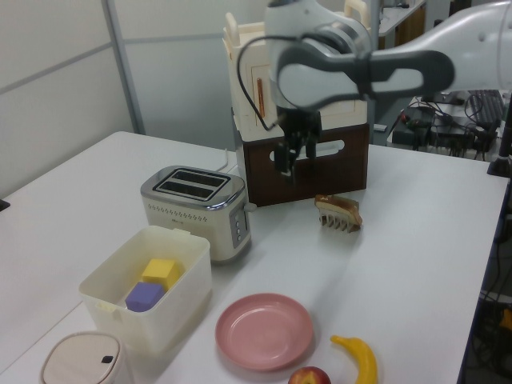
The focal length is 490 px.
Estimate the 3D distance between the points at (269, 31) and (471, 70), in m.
0.330
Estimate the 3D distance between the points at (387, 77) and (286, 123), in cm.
28.3
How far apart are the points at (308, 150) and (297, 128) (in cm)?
13.4
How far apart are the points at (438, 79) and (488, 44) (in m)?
0.069
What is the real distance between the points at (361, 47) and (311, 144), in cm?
28.8
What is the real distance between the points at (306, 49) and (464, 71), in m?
0.216
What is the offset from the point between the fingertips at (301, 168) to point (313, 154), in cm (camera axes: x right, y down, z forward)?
2.7, -3.1, 1.6
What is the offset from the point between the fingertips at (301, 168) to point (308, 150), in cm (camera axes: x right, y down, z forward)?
1.7, -3.8, 1.9
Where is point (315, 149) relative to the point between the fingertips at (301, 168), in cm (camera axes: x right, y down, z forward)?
3.1, -4.0, 0.7
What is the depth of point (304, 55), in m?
0.699
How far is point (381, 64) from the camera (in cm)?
64.6
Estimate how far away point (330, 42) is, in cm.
72.4
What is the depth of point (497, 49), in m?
0.591
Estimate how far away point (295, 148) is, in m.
0.945
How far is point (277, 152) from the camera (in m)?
0.918
